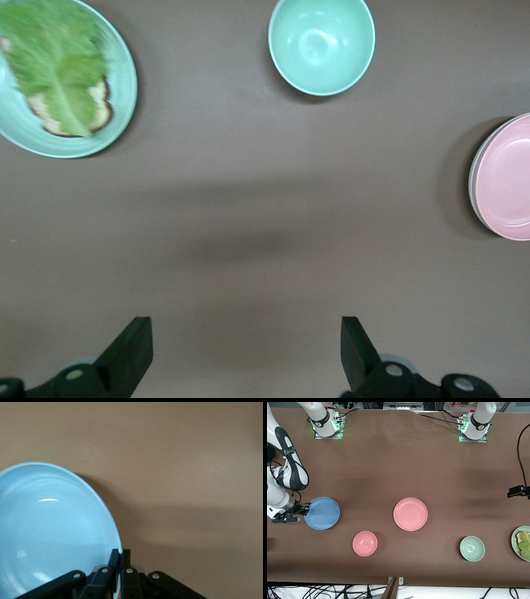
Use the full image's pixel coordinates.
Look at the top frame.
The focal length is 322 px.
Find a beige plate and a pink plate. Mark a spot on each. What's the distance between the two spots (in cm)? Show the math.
Beige plate: pixel (473, 178), depth ~ 48.5 cm
Pink plate: pixel (506, 178), depth ~ 50.4 cm
Difference in the image plane ~ 6.6 cm
Depth difference = 50.4 - 48.5 = 1.9 cm
Total distance = sqrt(difference in the image plane**2 + depth difference**2) = sqrt(6.6**2 + 1.9**2) = 6.9 cm
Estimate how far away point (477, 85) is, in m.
0.477
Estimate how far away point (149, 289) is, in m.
0.494
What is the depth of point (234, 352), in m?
0.530
